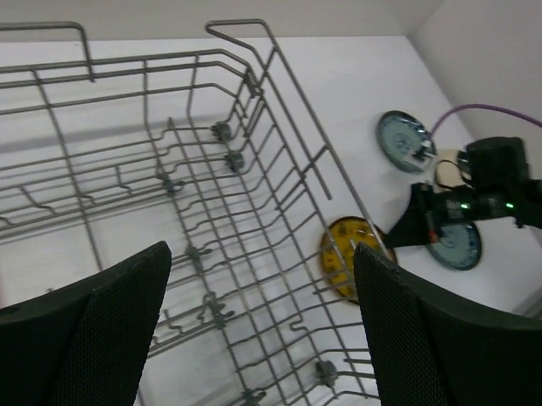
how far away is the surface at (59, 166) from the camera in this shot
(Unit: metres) The surface at (59, 166) sits about 0.456 m away.
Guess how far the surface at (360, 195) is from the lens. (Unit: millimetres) It's about 631 mm away.
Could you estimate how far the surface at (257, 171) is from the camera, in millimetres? The surface at (257, 171) sits about 571 mm away.
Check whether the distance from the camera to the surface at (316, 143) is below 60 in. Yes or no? yes
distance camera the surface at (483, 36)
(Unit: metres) Close to 0.792 m.
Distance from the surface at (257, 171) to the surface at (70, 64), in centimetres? approx 30.0 cm
